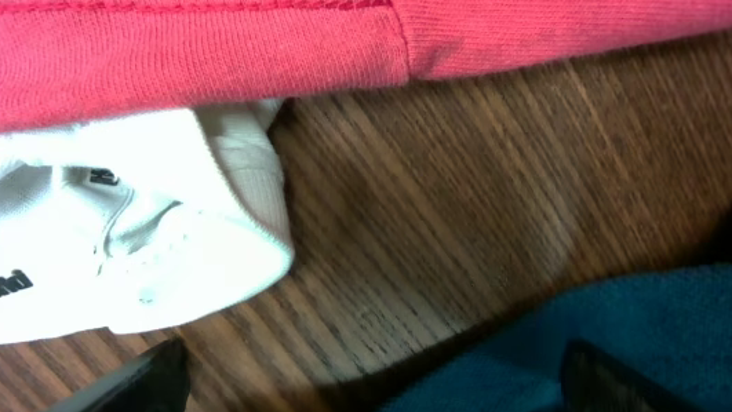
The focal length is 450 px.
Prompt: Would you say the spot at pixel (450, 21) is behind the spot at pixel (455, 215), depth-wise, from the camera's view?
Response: no

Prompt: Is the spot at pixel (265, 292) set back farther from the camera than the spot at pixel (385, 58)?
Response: yes

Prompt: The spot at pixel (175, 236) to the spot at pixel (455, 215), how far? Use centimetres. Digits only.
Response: 5.3

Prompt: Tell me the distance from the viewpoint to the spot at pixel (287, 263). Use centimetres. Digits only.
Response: 7.9

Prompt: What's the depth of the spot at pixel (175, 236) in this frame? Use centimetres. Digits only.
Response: 8.0

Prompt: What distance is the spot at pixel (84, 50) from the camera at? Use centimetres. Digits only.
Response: 6.5

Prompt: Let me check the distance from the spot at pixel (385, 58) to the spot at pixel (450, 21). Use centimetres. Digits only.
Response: 1.1

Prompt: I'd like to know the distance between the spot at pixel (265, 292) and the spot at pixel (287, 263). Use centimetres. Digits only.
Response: 1.9

